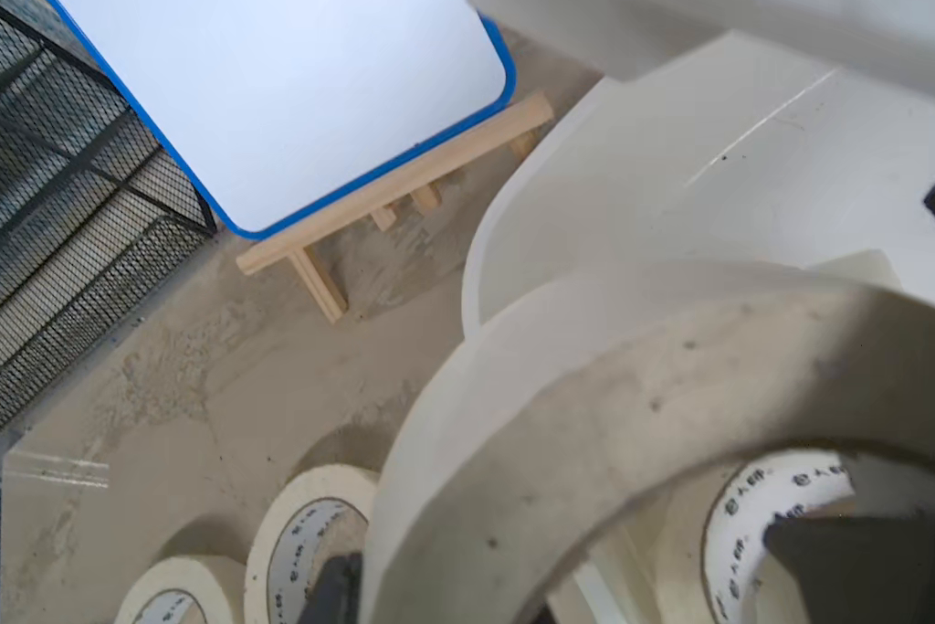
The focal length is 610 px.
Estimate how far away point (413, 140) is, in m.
0.35
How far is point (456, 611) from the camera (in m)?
0.07
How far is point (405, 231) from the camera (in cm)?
44.4
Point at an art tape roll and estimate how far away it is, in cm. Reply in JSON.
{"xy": [318, 515], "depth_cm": 36.8}
